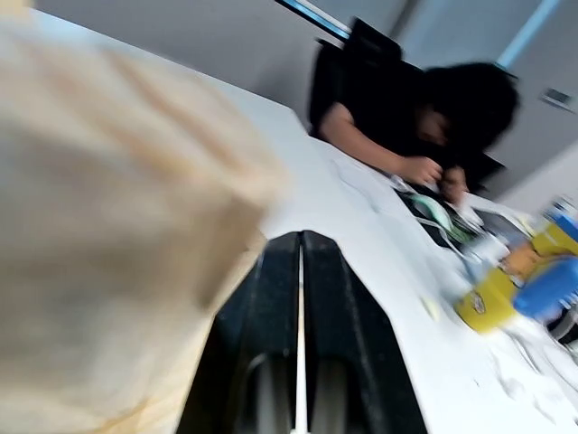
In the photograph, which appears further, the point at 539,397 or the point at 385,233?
the point at 385,233

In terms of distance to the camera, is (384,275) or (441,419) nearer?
(441,419)

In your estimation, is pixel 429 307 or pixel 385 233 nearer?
pixel 429 307

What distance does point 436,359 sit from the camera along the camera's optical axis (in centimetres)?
35.7

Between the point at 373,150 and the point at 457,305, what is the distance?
1.636ft

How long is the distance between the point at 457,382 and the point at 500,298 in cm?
15.3

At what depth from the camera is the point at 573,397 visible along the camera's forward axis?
0.432m

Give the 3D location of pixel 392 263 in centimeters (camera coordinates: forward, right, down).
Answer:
(48.2, 17.5, 5.9)

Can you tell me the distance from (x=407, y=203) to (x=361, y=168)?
0.161 meters

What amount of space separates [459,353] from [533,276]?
0.148 meters

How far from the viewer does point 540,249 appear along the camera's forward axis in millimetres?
377

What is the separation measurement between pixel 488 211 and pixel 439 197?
0.300m

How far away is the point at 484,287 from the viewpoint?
43.5 centimetres

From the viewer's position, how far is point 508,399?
365 millimetres

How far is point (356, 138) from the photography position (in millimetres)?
803

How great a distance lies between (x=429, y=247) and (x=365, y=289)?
0.608 meters

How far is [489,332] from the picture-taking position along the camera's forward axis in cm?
44.6

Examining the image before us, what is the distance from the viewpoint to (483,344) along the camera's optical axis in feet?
1.414

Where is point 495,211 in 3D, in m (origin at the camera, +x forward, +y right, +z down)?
(1.089, 0.803, -0.075)

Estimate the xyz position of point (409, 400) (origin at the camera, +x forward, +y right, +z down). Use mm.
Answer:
(49, 21, 31)

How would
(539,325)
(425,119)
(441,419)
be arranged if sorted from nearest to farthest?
(441,419) < (539,325) < (425,119)

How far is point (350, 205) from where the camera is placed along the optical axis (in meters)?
0.574

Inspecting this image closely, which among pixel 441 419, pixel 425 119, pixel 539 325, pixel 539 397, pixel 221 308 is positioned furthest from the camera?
pixel 425 119
